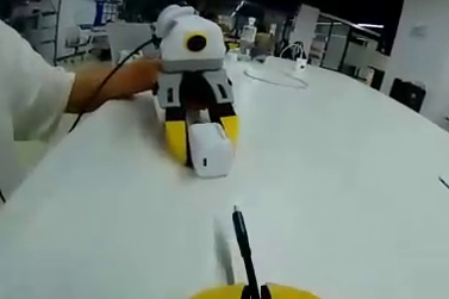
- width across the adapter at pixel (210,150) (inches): 1.6
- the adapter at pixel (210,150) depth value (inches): 8.8
